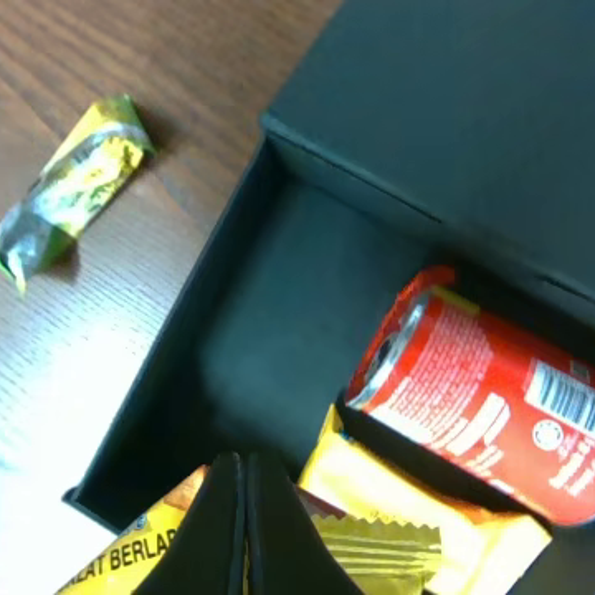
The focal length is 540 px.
The green packet at (98, 157) is roughly 0.037 m across.
The 3D distance between the box at (519, 139) and the yellow snack packet at (495, 542) comes to 0.177 m.
Relative to the camera, the box at (519, 139) sits at a depth of 0.208 m.
